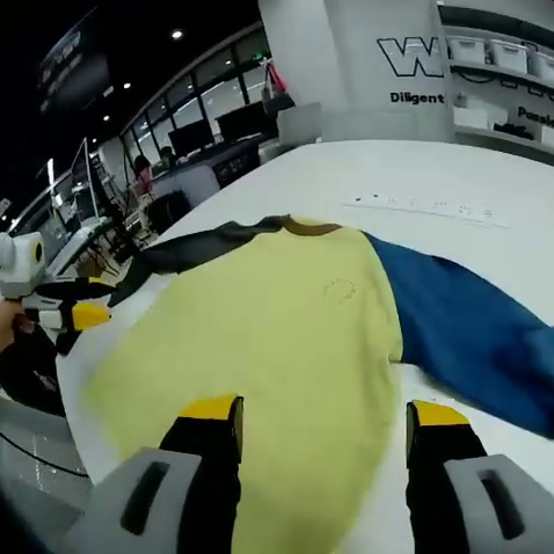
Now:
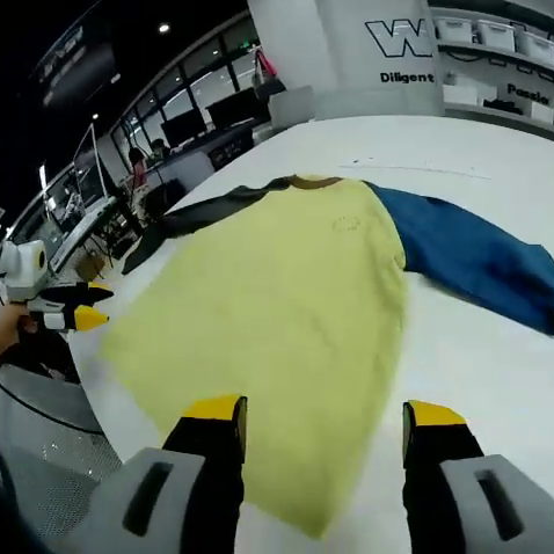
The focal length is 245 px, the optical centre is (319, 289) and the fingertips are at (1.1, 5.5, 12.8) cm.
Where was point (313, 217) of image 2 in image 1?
[304, 275]
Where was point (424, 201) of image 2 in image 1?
[431, 262]
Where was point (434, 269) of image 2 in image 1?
[433, 362]
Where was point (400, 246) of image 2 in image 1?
[397, 329]
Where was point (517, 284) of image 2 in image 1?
[525, 381]
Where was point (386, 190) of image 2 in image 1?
[388, 246]
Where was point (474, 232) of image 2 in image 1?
[485, 309]
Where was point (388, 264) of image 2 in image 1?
[381, 361]
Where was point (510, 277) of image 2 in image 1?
[519, 374]
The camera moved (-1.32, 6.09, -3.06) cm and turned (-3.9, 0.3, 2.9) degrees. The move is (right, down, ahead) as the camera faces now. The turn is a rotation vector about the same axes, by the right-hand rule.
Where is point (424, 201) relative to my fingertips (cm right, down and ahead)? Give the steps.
Match in image 1: (431, 262)
Lens distortion: too large to triangulate
Depth by eye ≈ 28.2 cm
Right of the camera ≈ 13.7 cm
Down from the camera ≈ -11.5 cm
Offset = (right, down, depth) - fingertips = (13.7, -11.5, 28.2) - (1.1, 5.5, 12.8) = (12.6, -17.0, 15.4) cm
Between the fingers? no
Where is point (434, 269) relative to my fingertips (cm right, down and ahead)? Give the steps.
Match in image 1: (433, 362)
Lens distortion: too large to triangulate
Depth by eye ≈ 20.6 cm
Right of the camera ≈ 10.5 cm
Down from the camera ≈ -1.8 cm
Offset = (right, down, depth) - fingertips = (10.5, -1.8, 20.6) - (1.1, 5.5, 12.8) = (9.4, -7.3, 7.8) cm
Between the fingers? no
